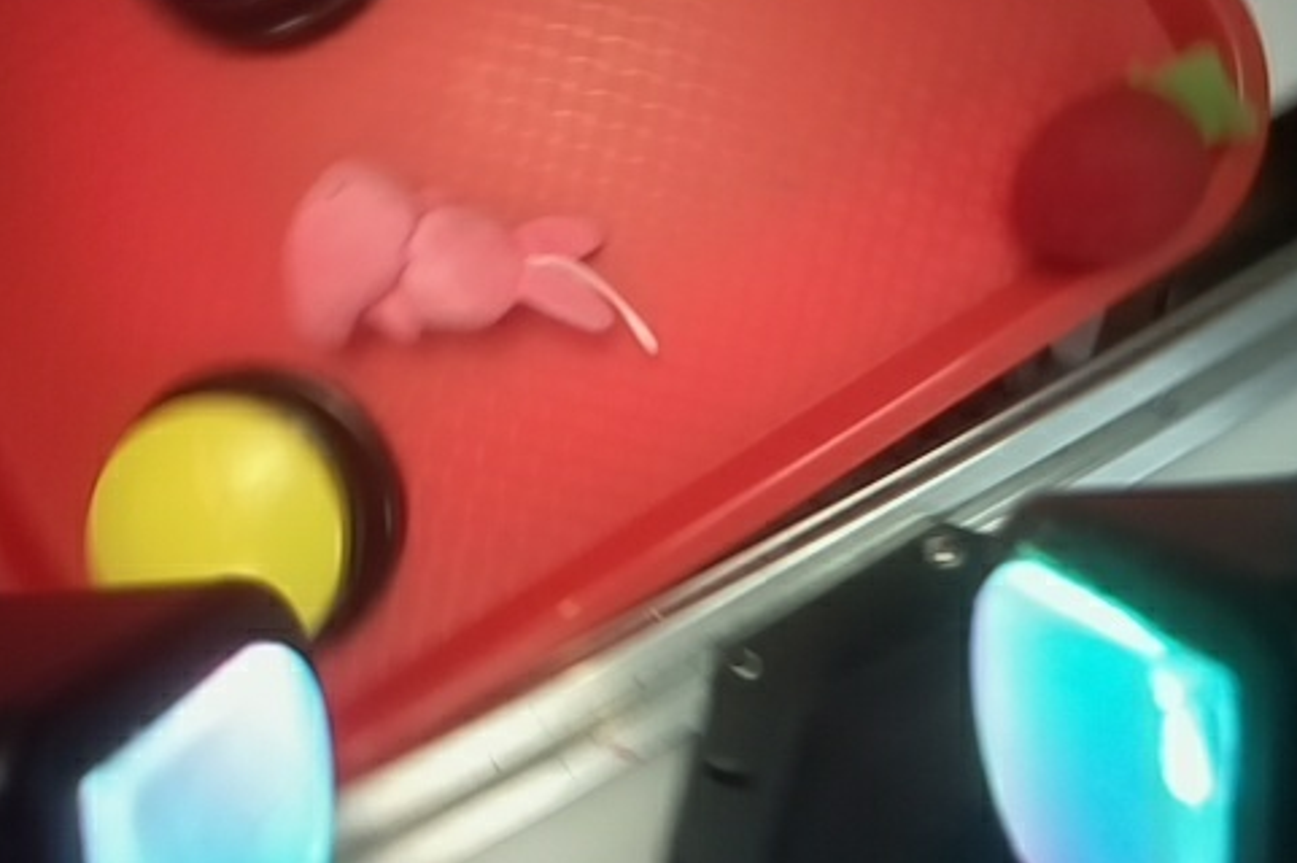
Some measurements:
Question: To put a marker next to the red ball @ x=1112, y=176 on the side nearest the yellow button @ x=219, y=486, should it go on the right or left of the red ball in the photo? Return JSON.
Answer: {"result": "left"}

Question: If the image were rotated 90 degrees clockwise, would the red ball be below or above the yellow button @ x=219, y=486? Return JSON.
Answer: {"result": "below"}

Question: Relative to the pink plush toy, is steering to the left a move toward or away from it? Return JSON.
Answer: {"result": "toward"}

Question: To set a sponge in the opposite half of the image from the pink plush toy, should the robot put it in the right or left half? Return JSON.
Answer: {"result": "right"}

